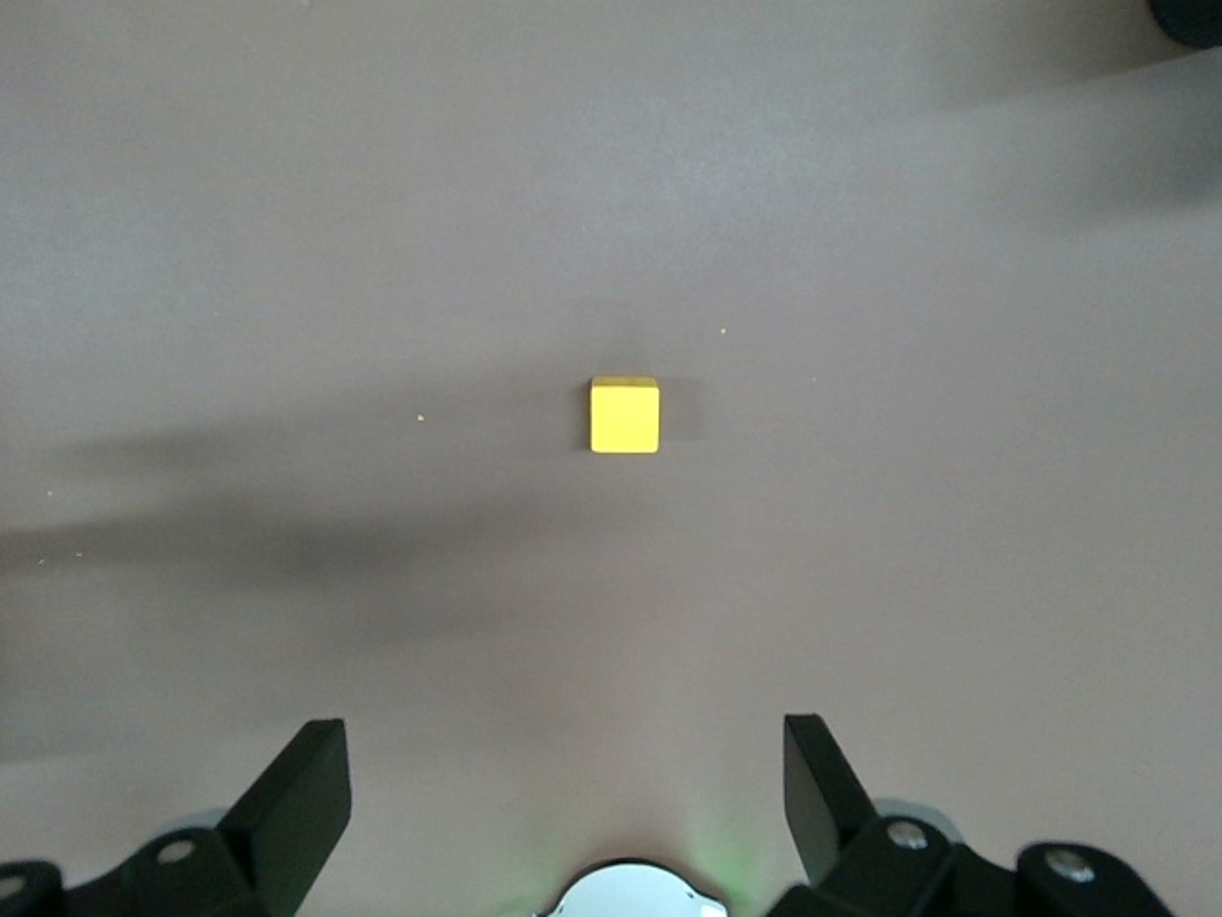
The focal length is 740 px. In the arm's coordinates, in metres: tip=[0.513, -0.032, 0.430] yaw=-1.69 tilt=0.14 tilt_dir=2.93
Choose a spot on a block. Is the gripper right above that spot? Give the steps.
Block: pixel (625, 402)
Going straight down, the gripper lands at: (601, 410)
Error right in the image ≈ 0.017 m
Error up in the image ≈ 0.006 m
Image right, in the arm's axes = (cos(yaw), sin(yaw)) = (cos(-1.69), sin(-1.69)) = (-0.119, -0.993)
Image up, in the arm's axes = (-sin(yaw), cos(yaw)) = (0.993, -0.119)
Move = error right × image right + error up × image up = 0.017 × (-0.119, -0.993) + 0.006 × (0.993, -0.119) = (0.004, -0.018) m
New position = tip + move = (0.513, -0.032) + (0.004, -0.018) = (0.517, -0.050) m
Length of the move = √(0.004² + (-0.018)²) = 0.018 m
Lined up (within 0.02 m)? 0.018 < 0.02, so yes
